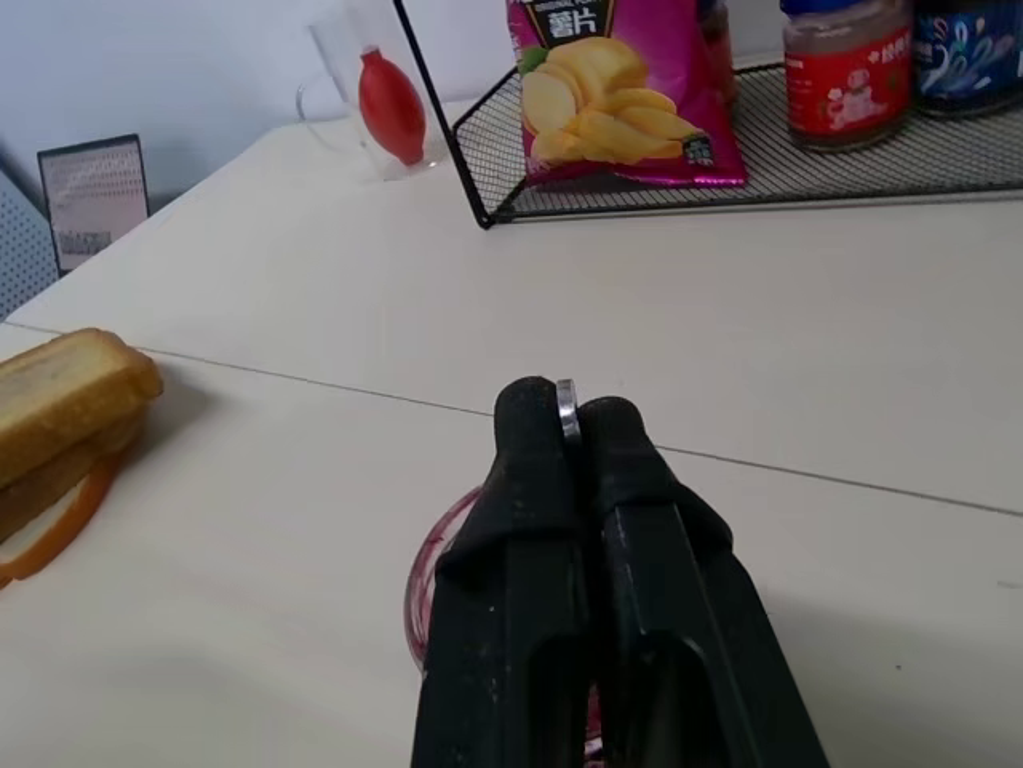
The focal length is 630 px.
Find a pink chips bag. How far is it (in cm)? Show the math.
Position in the image: (619, 96)
Endpoints: (521, 92), (718, 92)
Size in the image = 718 - 521 = 197 px
Real size ≈ 11.0 cm
Depth = focal length * real size / size in the image = 630 * 11.0 / 197 = 35.2 cm
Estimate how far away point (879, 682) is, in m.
0.155
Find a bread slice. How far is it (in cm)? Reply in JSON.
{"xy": [80, 383], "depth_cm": 32.7}
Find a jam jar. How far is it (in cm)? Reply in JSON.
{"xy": [847, 47], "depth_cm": 31.0}
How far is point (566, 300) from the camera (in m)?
0.328
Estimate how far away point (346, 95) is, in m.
0.515
